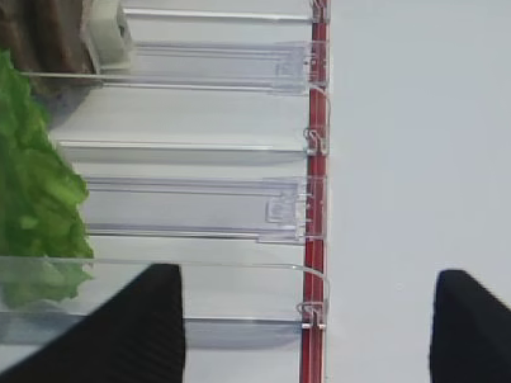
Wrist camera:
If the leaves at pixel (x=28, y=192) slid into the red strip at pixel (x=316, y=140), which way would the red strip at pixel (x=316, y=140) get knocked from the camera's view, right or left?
right
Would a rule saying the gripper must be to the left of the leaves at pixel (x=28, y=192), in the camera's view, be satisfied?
no
